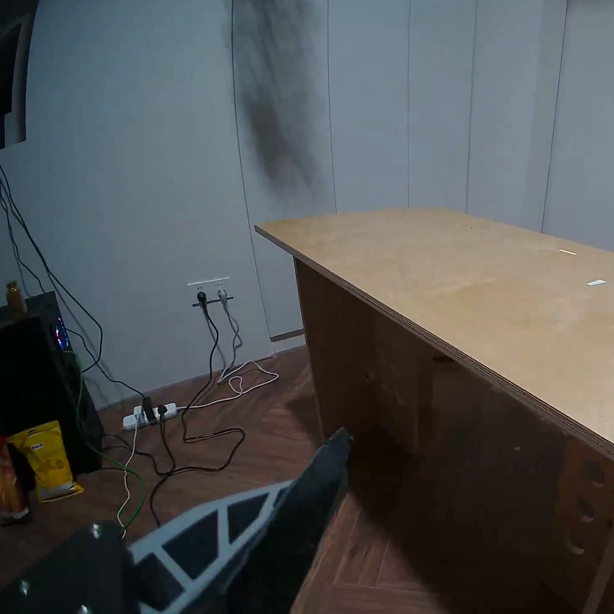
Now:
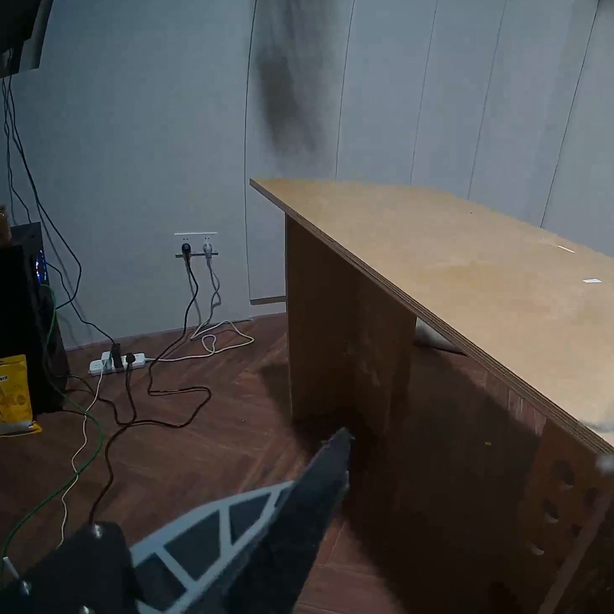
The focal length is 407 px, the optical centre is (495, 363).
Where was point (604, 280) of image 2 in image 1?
[608, 280]
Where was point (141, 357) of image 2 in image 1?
[172, 406]
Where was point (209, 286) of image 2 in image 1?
[229, 329]
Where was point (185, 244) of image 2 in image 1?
[200, 293]
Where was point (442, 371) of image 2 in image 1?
[463, 383]
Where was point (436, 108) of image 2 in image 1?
[424, 126]
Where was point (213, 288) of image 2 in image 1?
[233, 331]
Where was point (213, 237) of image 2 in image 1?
[226, 283]
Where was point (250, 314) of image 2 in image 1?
[272, 351]
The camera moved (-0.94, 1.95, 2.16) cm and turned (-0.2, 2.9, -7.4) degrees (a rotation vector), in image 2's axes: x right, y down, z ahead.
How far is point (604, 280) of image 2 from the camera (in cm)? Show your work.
Match in image 1: (608, 280)
Lens distortion: small
With the camera's turn undone = (608, 280) rotated by (0.2, -2.9, 7.4) degrees = (596, 293)
Parallax in y = 293 - 280 = 13 px
Pixels from centre = 293 - 363 = -70 px
Depth = (focal length × move down - pixels from centre × move ahead) / parallax = (407 × 1.95 - (-70) × 2.16) / 13 = (793.65 - (-151.2)) / 13 = 944.85 / 13 = 72.7 cm
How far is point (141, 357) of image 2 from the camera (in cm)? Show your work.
Match in image 1: (172, 406)
Lens distortion: too large to triangulate
Estimated depth ≈ 141.2 cm
